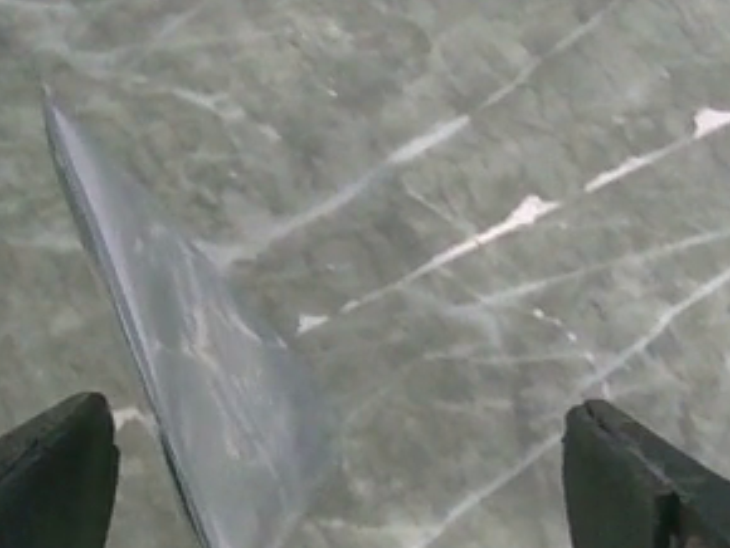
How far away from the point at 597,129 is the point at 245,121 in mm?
123

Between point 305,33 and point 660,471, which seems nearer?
point 660,471

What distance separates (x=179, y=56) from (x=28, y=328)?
0.108 meters

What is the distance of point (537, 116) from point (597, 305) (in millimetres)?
70

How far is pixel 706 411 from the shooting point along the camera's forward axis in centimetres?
32.2

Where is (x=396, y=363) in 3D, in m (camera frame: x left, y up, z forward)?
(-0.010, -0.029, 0.326)

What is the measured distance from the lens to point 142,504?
1.034ft

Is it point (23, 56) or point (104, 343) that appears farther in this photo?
point (23, 56)

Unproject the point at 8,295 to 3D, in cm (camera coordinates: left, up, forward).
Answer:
(11.9, -0.7, 33.1)

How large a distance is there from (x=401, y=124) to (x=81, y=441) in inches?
9.25

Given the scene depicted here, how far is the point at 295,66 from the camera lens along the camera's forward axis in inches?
13.82

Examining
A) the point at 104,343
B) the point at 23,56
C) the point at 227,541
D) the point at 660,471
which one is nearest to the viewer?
the point at 660,471

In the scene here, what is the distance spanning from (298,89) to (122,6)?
0.071 m

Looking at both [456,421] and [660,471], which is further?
[456,421]

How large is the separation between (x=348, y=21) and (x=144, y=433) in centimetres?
16.0

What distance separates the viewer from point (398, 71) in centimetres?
35.1

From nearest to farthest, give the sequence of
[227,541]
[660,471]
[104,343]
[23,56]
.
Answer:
[660,471], [227,541], [104,343], [23,56]

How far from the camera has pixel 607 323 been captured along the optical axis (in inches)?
12.96

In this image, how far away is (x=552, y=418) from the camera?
32.2cm

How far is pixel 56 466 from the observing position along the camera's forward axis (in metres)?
0.118

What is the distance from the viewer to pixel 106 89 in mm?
349

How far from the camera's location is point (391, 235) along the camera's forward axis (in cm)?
33.6

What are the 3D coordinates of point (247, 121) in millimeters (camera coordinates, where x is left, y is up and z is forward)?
(41, 53, 346)
